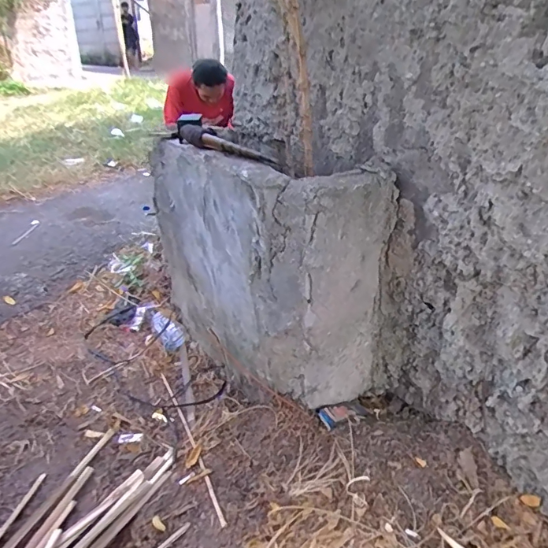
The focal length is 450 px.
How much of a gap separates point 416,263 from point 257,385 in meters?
0.471

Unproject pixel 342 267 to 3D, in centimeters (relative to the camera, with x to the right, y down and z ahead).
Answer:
(14.0, -1.4, 91.8)

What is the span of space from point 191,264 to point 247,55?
575 mm

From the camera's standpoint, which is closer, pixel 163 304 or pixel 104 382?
pixel 104 382

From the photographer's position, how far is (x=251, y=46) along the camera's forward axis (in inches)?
45.28

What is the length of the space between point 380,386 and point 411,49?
0.744m

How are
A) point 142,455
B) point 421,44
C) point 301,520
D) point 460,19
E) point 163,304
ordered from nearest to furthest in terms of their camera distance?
point 460,19 < point 421,44 < point 301,520 < point 142,455 < point 163,304

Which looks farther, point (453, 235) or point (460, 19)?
point (453, 235)

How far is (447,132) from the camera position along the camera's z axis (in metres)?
0.786

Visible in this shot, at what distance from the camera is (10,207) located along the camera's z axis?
2.350 m

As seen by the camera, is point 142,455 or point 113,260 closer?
point 142,455

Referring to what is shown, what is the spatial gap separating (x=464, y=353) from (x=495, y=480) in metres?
0.245

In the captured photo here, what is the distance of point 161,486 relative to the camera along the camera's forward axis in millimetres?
970

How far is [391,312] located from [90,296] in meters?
1.055

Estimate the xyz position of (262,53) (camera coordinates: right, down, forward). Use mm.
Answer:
(-28, -551, 1123)

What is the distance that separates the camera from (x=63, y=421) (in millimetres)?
1177

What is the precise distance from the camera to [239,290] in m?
1.018

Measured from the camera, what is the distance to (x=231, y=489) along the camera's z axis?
37.19 inches

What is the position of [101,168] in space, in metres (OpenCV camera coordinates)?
(-1.031, -0.632, 2.705)

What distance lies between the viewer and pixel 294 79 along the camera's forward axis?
104.5 cm

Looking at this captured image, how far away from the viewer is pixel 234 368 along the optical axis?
47.12 inches

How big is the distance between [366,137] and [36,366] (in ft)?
3.692

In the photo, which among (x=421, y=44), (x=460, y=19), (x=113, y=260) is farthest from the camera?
(x=113, y=260)
